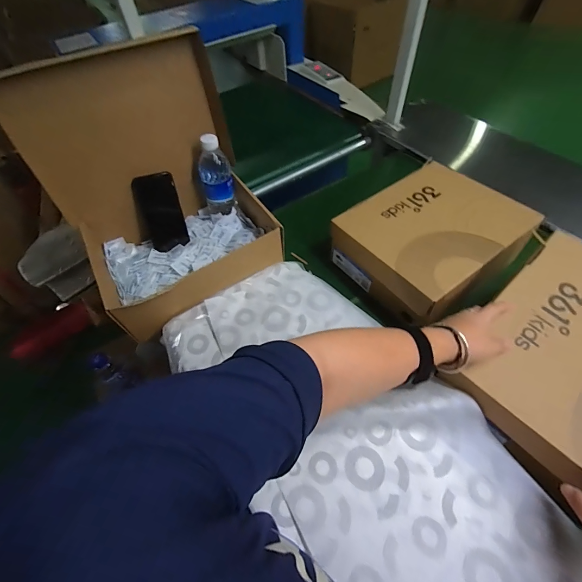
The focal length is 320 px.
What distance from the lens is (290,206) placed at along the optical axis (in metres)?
0.872

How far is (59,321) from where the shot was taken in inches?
53.70

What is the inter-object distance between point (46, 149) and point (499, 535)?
0.784 m

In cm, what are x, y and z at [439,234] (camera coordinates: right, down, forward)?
(26.6, -10.5, 58.4)

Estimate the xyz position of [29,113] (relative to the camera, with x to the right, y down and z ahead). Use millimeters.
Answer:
(-372, -253, 428)

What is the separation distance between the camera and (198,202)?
711mm

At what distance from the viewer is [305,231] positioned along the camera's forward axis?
3.005ft

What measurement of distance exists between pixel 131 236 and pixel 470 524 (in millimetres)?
717

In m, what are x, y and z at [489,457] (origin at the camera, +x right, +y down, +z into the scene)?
(0.253, 0.211, 0.436)

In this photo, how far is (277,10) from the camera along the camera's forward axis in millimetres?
1073

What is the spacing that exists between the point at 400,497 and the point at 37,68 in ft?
2.349

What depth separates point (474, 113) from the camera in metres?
1.847

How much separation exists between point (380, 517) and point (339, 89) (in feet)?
4.127

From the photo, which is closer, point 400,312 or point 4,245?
point 400,312

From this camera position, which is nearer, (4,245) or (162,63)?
(162,63)

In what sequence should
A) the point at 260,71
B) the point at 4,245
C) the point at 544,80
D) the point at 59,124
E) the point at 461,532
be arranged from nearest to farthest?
the point at 461,532 < the point at 59,124 < the point at 4,245 < the point at 260,71 < the point at 544,80

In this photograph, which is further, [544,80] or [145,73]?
[544,80]

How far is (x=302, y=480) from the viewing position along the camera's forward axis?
0.418 m

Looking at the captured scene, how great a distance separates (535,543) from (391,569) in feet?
0.537

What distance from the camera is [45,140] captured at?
46.2 centimetres

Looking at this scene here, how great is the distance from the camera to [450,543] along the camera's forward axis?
1.241 feet

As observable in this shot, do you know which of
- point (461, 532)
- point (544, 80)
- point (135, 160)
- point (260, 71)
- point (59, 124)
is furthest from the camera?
point (544, 80)

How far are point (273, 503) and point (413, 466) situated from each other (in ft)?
0.585
